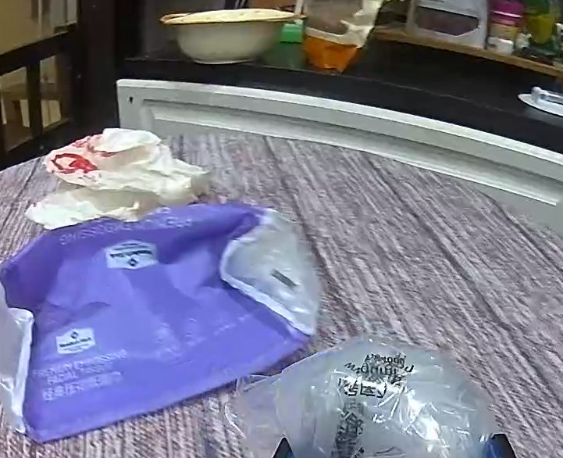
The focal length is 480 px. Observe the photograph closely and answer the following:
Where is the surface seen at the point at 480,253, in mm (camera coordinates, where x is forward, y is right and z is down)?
(307, 135, 14)

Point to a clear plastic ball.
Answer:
(379, 451)

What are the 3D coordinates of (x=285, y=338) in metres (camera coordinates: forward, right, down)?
(0.213, 0.001, 0.049)

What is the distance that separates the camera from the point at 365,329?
24.5 centimetres

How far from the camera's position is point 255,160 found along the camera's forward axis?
1.438 ft

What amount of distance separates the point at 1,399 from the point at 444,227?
30.3 centimetres

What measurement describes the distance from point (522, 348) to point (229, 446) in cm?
16.2

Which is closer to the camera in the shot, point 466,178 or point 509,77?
point 466,178

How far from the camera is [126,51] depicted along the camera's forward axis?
1216 millimetres

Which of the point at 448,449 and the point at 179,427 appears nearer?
the point at 448,449

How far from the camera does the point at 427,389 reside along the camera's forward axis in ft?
0.34

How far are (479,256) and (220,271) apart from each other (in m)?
0.17

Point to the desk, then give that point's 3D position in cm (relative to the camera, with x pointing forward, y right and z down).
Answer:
(471, 286), at (27.5, 11.5, 3.3)

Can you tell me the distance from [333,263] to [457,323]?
0.09 meters

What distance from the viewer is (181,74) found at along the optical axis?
71.1 centimetres

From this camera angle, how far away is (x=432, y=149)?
1.827ft

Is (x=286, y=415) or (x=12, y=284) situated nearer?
(x=286, y=415)

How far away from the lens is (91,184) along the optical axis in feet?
1.06

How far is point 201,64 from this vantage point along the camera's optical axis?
0.69 m
